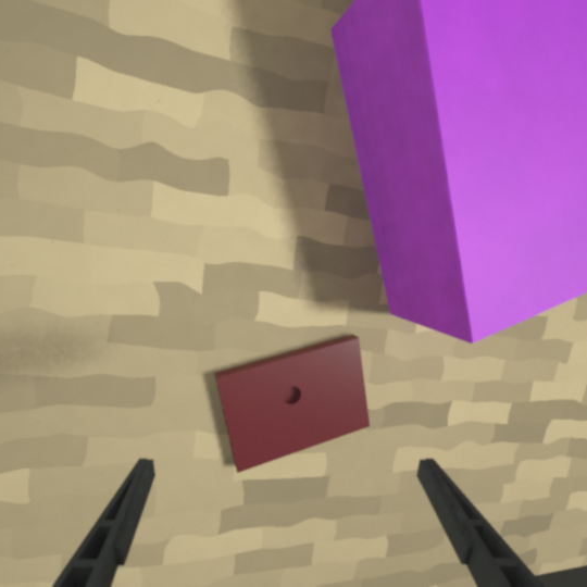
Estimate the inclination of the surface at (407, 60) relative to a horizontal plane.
Around 90°.

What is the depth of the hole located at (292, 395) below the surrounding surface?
Around 0.6 centimetres.

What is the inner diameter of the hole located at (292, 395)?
Around 1.5 centimetres.

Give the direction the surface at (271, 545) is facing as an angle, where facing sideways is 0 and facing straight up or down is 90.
Around 90°.

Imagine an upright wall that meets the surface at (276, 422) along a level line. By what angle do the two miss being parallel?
Around 90°.

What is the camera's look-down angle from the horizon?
Around 67°.

